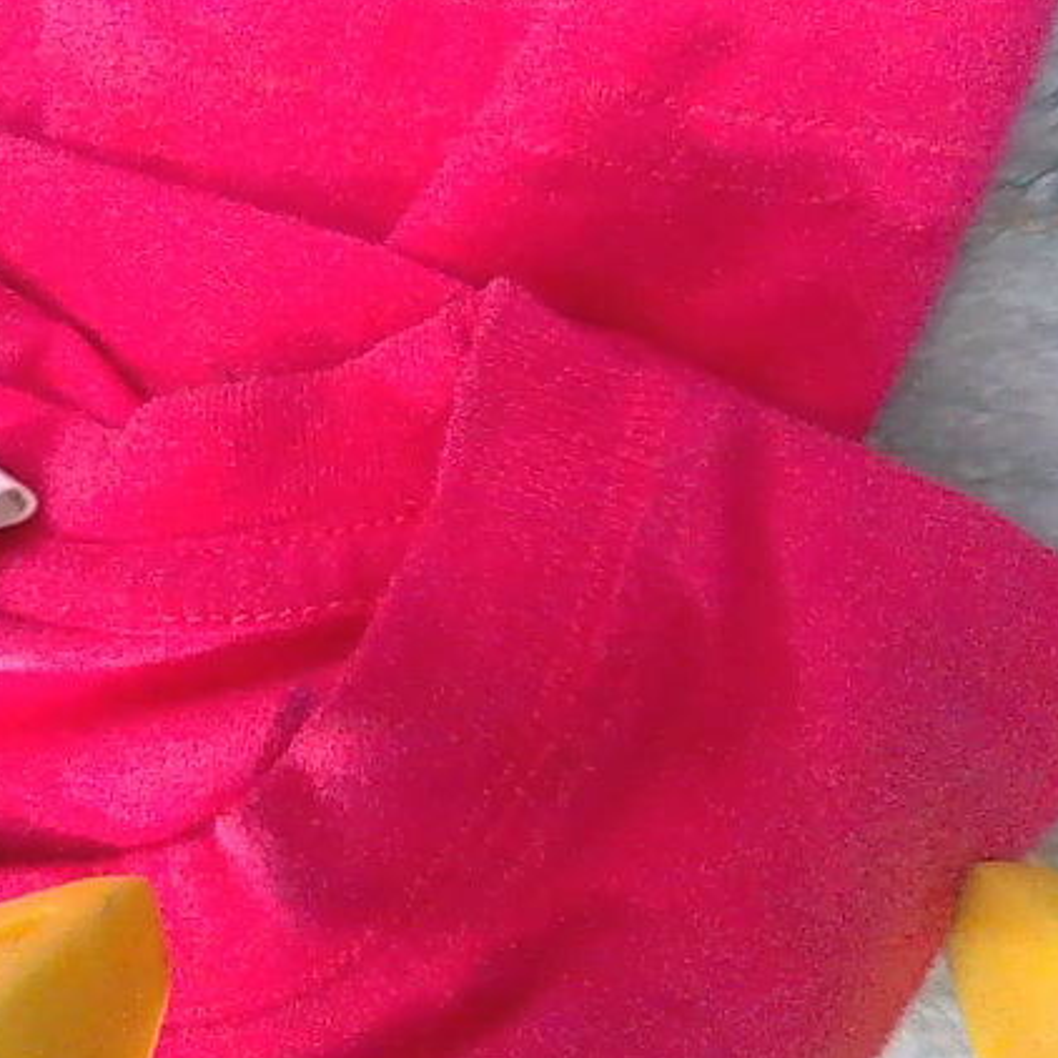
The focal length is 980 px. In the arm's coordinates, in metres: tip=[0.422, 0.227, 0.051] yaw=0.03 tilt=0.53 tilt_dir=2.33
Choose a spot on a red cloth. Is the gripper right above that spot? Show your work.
Red cloth: at (557, 723)
Going straight down, the gripper lands at: (572, 902)
Offset right in the picture ≈ 0.000 m
Offset up in the picture ≈ 0.019 m
Picture right, in the arm's axes = (cos(yaw), sin(yaw)) = (cos(0.03), sin(0.03)) = (1.000, 0.030)
Picture up, in the arm's axes = (-sin(yaw), cos(yaw)) = (-0.030, 1.000)
Move = offset right * picture right + offset up * picture up = 0.000 * (1.000, 0.030) + 0.019 * (-0.030, 1.000) = (-0.001, 0.019) m
Target = tip + move = (0.422, 0.227) + (-0.001, 0.019) = (0.421, 0.246) m
Distance to move = sqrt((-0.001)^2 + 0.019^2) = 0.019 m
Lined up (within 0.02 m)? 0.019 < 0.02, so yes
